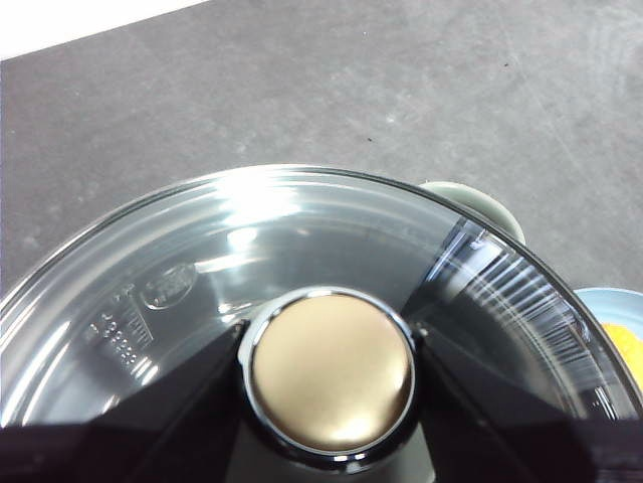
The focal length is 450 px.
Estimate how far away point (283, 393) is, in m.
0.099
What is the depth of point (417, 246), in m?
0.203
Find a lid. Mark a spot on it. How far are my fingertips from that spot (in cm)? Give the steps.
Where the fingertips would meet: at (328, 334), depth ≈ 13.3 cm
Lid: at (162, 284), depth ≈ 19.1 cm
Ahead = object depth - fingertip depth = 19.1 - 13.3 = 5.8 cm
Right of the fingertips ≈ -7.0 cm
Down from the fingertips ≈ -0.9 cm
Distance = √(ahead² + right² + down²) = √(5.8² + (-7.0)² + (-0.9)²) = 9.1 cm
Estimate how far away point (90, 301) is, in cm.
17.7
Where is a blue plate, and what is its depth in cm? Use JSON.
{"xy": [617, 306], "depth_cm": 34.8}
